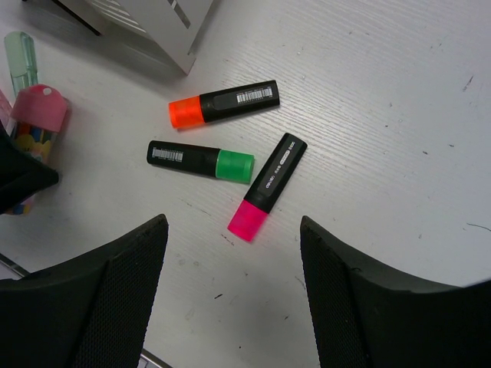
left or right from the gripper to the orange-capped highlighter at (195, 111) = left
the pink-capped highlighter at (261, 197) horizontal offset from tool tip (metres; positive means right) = 0.02
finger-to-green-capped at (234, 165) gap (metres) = 0.13
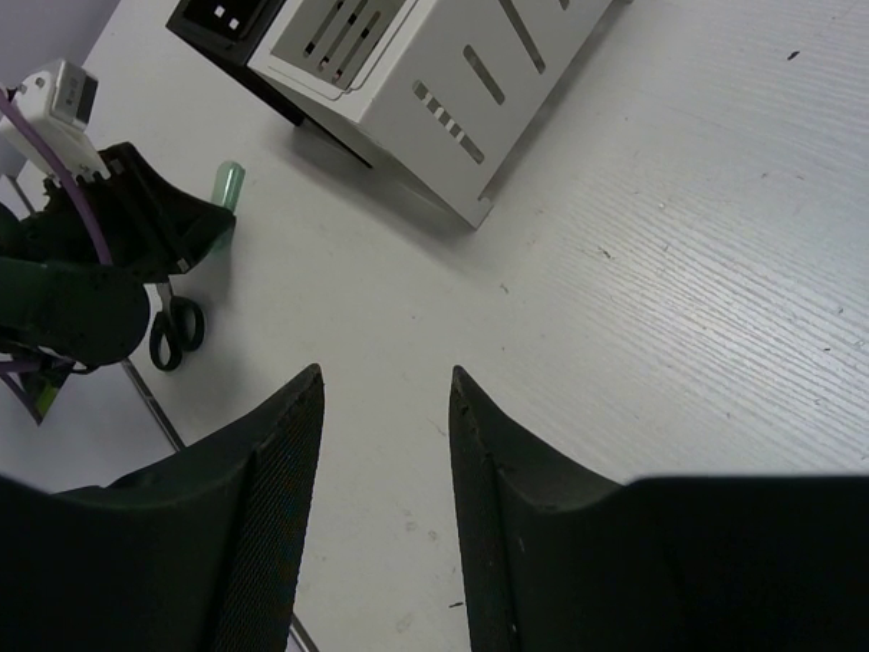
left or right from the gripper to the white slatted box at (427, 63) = right
